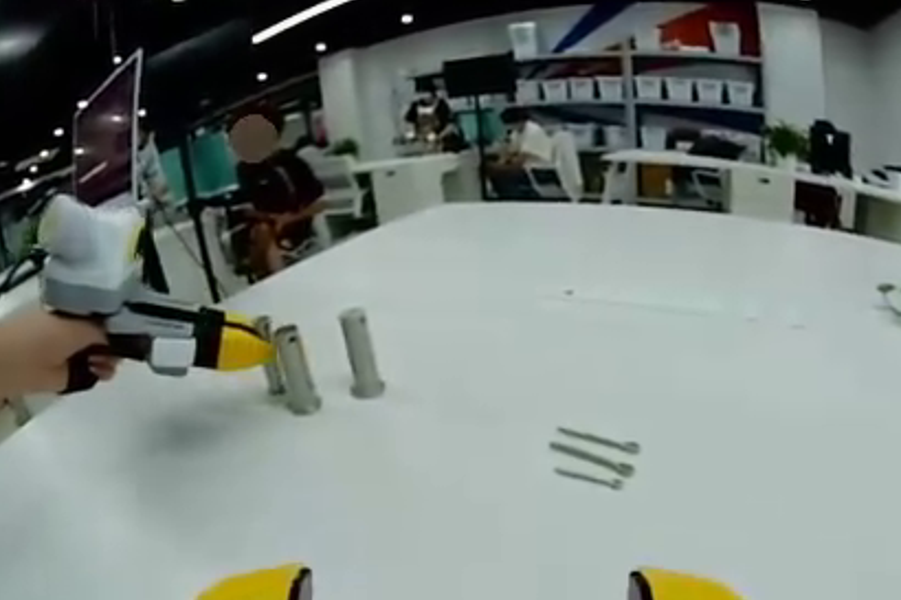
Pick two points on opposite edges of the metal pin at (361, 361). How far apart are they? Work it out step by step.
Real span ~ 6.8 cm
Edge pixels: (347, 310), (371, 397)
Span in pixels = sqrt((371 - 347)**2 + (397 - 310)**2) = 90 px
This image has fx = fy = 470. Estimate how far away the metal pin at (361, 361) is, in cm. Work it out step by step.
Distance = focal length * real span / span in pixels = 470 * 6.8 / 90 = 35.5 cm
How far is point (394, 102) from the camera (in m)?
5.379
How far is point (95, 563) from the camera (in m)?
0.204
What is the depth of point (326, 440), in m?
0.302
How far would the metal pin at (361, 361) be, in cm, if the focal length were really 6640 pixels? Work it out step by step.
Distance = focal length * real span / span in pixels = 6640 * 6.8 / 90 = 501.7 cm
